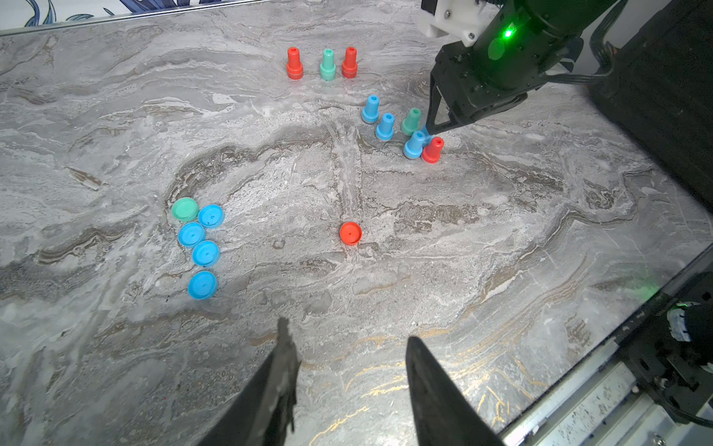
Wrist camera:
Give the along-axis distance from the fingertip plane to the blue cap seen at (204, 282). 13.5 centimeters.
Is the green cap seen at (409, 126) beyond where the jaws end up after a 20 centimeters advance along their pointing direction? Yes.
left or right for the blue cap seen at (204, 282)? Left.
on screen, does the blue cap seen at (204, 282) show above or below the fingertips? Above.
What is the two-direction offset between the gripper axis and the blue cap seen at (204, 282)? 15.0 centimeters left, then 8.9 centimeters down.
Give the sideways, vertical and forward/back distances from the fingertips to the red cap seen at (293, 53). 8.7 centimeters left, then 11.5 centimeters up, then 37.6 centimeters forward.
